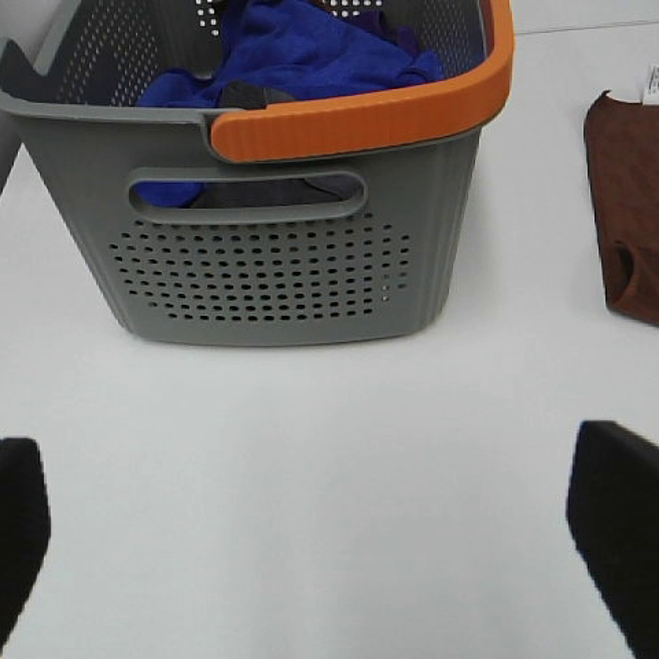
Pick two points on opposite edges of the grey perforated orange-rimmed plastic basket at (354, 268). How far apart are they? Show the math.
True size: about 22.1 cm
Edges: (41, 172), (471, 172)
Size in the image = 471 - 41 = 430 px
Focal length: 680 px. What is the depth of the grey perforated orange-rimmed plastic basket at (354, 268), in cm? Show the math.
Depth = focal length * true size / size in the image = 680 * 22.1 / 430 = 34.9 cm
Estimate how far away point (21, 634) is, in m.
0.345
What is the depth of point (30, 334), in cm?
47.7
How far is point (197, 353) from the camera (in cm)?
45.5
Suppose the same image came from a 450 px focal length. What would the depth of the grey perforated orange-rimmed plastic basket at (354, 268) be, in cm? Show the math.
Depth = focal length * true size / size in the image = 450 * 22.1 / 430 = 23.1 cm
